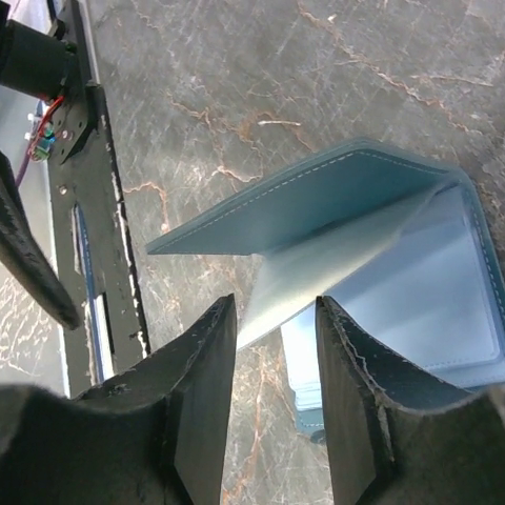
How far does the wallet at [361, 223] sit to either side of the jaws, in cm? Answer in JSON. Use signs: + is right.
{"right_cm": 3.3}
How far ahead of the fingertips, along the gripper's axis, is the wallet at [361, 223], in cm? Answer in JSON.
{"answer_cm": 3.9}
